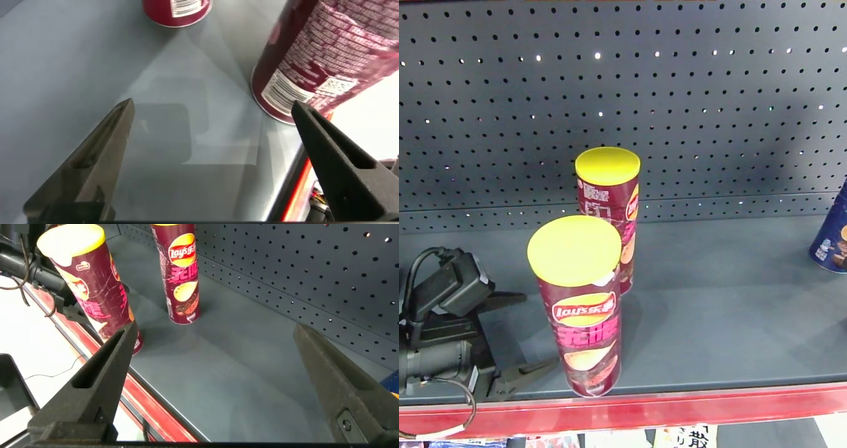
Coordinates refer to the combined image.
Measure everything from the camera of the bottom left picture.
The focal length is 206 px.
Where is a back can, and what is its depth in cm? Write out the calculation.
Location: (181, 274)
Endpoints: (162, 274), (198, 273)
Apparent size = √((198 - 162)² + (274 - 273)²) = 36 px
Actual size ≈ 5.8 cm
Depth = focal length × actual size / apparent size = 206 × 5.8 / 36 = 33.2 cm
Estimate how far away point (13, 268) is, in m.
0.344
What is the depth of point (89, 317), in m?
0.293
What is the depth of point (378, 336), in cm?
32.1
